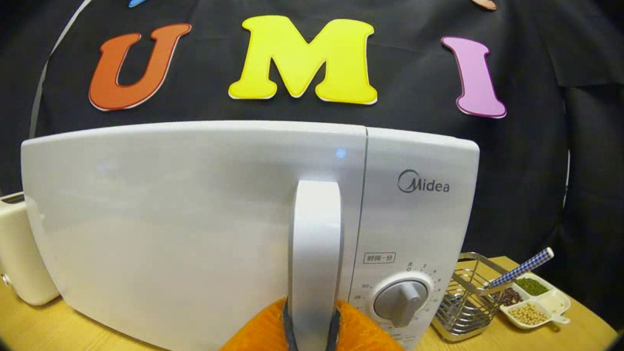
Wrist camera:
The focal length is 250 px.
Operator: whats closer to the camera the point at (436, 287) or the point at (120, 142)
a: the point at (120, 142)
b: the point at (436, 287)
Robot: a
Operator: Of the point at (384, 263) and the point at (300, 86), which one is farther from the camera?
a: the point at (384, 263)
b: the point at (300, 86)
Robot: b
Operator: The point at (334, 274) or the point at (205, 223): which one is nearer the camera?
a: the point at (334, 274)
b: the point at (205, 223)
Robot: a
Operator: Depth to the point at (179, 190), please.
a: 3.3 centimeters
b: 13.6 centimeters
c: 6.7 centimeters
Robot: b
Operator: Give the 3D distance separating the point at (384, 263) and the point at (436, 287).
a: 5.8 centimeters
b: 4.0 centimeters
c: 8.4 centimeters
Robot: a
